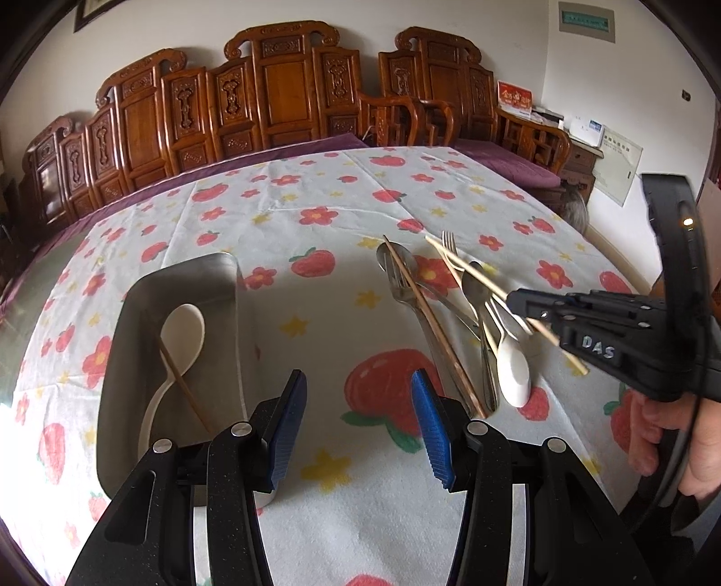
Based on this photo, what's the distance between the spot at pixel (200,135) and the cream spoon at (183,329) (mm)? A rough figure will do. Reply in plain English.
The estimated distance from the cream spoon at (183,329) to the spot at pixel (200,135) is 1173 mm.
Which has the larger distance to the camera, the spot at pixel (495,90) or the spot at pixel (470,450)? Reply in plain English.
For the spot at pixel (495,90) versus the spot at pixel (470,450), the deeper object is the spot at pixel (495,90).
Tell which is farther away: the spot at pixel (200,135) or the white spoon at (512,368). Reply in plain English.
Comparing how far the spot at pixel (200,135) and the white spoon at (512,368) are from the camera, the farther is the spot at pixel (200,135).
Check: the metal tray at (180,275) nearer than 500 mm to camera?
yes
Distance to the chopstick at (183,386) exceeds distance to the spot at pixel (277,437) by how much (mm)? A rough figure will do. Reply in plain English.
The depth gap between the spot at pixel (277,437) and the farther chopstick at (183,386) is 104 mm.
